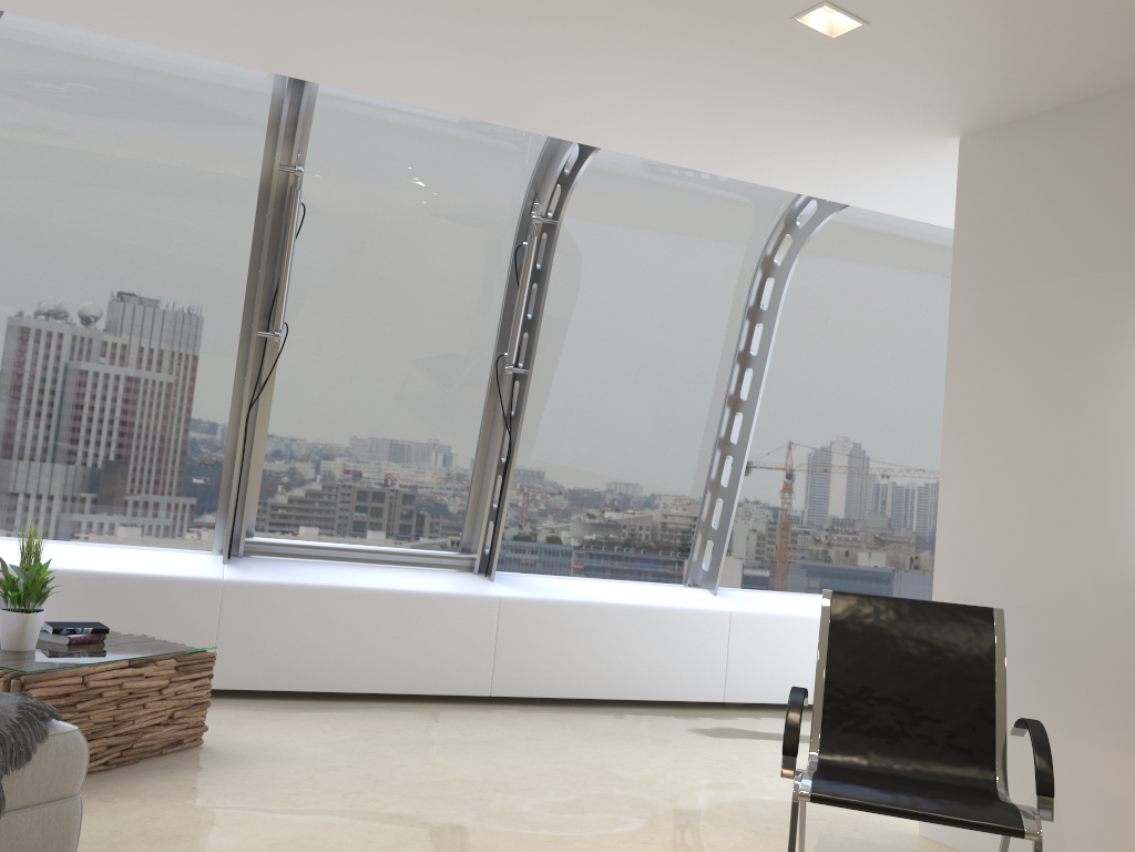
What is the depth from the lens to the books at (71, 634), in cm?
415.7
